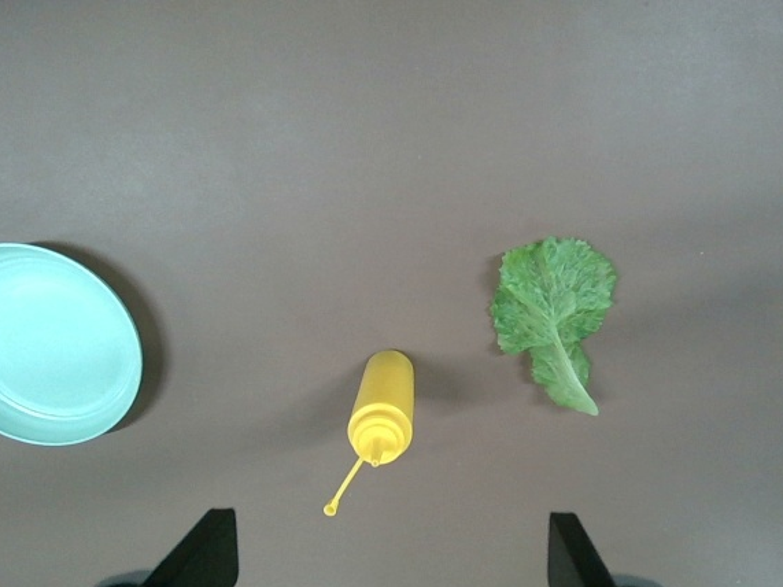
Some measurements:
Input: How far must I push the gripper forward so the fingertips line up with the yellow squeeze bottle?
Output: 217 millimeters ahead.
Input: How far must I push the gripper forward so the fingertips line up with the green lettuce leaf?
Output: 327 millimeters ahead.
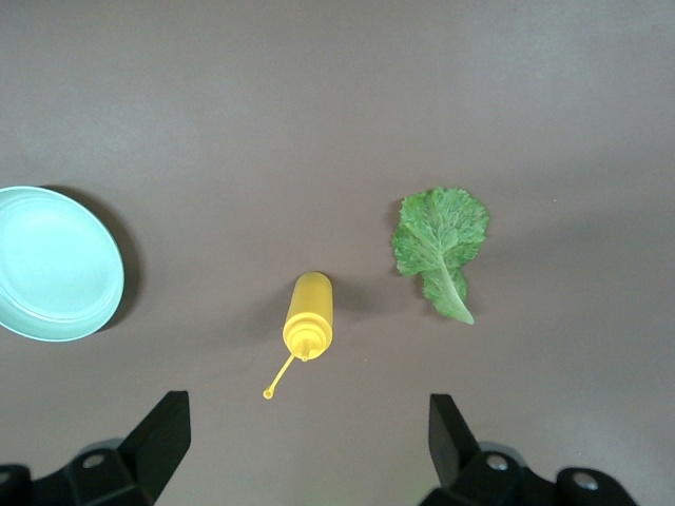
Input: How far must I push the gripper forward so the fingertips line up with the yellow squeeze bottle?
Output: 216 millimeters ahead.
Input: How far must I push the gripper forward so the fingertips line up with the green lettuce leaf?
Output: 328 millimeters ahead.
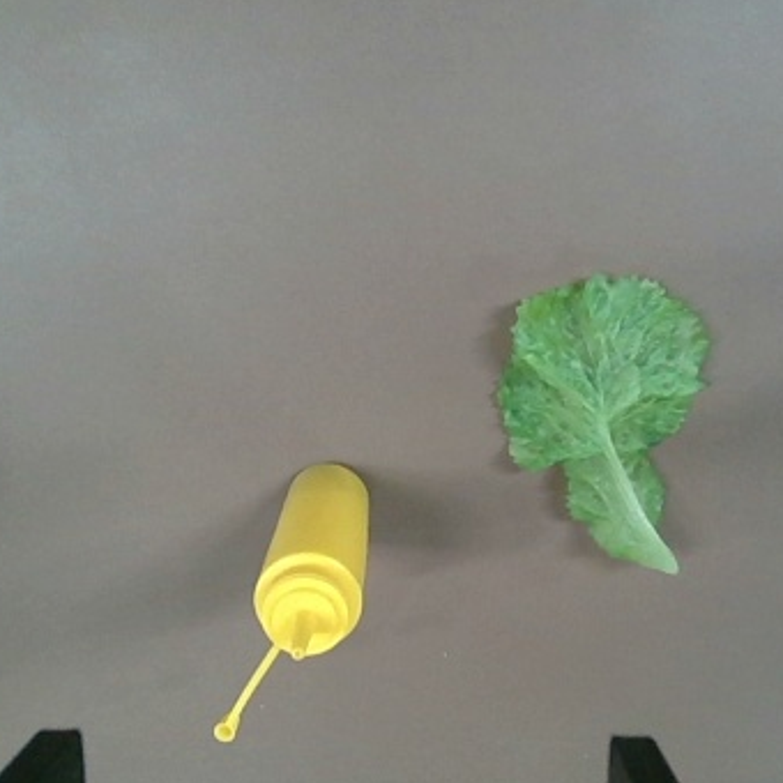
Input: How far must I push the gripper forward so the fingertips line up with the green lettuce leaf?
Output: 328 millimeters ahead.
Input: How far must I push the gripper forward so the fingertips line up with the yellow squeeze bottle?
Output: 216 millimeters ahead.
